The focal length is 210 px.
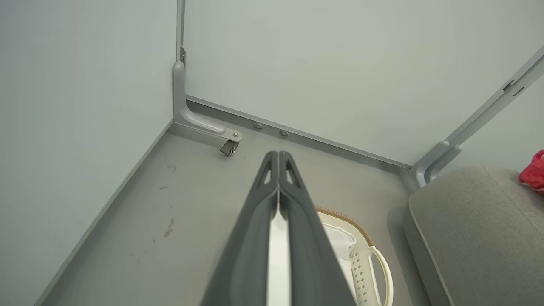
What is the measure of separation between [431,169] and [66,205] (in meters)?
1.103

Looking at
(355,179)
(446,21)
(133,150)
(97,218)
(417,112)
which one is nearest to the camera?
(97,218)

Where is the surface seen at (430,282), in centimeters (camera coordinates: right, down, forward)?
(39.5, 35.2, 50.2)

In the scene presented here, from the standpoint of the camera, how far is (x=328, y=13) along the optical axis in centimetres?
52.3

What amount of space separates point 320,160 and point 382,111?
10.98 inches

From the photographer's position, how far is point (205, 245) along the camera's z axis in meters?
0.472

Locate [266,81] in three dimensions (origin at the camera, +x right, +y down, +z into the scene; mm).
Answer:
(-25, -201, 658)

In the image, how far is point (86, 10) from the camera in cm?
22.4

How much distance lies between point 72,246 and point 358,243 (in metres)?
0.541

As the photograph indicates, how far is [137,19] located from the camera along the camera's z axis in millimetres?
318

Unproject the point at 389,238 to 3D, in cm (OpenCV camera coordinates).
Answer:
(36.8, 30.2, 65.2)

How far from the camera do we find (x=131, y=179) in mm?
528

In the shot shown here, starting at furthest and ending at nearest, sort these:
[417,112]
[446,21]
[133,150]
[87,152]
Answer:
[417,112]
[446,21]
[133,150]
[87,152]

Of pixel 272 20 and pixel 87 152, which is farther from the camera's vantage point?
pixel 272 20

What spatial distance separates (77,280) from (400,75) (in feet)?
3.010

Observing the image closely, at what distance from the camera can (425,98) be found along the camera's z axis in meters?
0.658

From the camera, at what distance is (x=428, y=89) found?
0.637 m

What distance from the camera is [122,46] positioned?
305 millimetres

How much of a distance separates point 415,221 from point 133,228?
0.733 metres

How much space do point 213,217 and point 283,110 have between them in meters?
0.412

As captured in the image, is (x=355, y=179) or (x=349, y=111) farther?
(x=355, y=179)

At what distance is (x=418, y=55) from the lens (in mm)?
573

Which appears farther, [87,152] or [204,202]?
[204,202]
